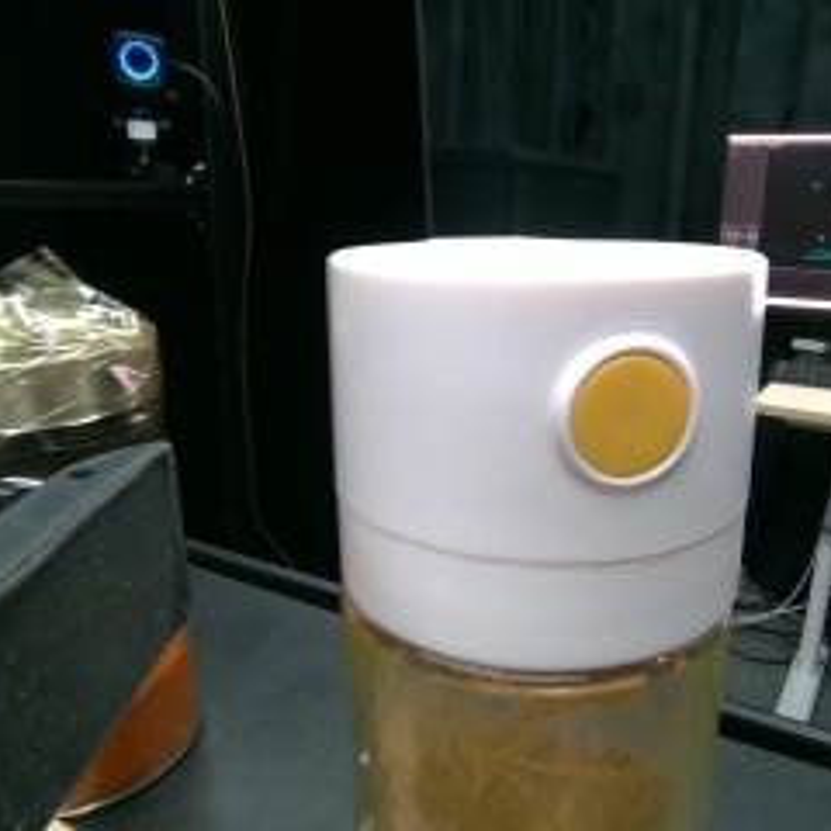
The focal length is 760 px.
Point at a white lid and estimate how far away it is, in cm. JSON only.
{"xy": [545, 358], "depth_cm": 7.8}
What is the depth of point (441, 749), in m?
0.096
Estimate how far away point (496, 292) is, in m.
0.077
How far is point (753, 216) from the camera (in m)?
1.778
